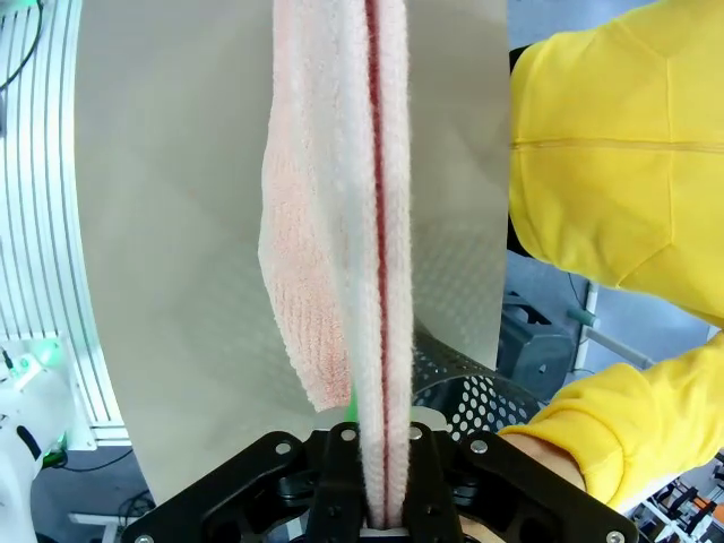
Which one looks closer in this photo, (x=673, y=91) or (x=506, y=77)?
(x=673, y=91)

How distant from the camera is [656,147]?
13.36 inches

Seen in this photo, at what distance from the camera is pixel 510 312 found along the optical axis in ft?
4.948

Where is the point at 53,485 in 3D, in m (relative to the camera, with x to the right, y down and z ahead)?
(-1.558, 1.040, 1.430)

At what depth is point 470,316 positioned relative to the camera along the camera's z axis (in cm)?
60.9

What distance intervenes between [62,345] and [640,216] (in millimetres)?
882

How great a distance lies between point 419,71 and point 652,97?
0.297 metres

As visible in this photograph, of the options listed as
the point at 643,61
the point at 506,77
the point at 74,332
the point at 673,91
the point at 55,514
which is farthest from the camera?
the point at 55,514

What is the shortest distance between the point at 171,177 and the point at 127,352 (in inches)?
9.53

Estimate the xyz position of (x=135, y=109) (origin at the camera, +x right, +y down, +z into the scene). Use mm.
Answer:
(-277, -206, 412)

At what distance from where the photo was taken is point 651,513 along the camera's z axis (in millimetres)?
2245

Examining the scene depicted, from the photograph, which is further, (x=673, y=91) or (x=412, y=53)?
(x=412, y=53)

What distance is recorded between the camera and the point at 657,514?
217.5 centimetres

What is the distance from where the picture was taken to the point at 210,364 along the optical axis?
521mm

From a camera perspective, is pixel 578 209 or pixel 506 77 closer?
pixel 578 209

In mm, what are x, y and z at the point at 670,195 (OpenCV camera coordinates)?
(323, -88, 339)

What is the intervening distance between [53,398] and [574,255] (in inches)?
34.67

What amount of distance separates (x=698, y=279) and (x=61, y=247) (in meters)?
0.886

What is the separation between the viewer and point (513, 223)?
0.658 m

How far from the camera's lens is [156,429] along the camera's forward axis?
0.522 meters

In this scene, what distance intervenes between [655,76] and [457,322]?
0.439 meters

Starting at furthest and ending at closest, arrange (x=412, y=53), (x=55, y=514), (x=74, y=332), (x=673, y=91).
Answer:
1. (x=55, y=514)
2. (x=74, y=332)
3. (x=412, y=53)
4. (x=673, y=91)

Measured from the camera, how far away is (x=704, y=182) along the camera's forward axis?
0.294m
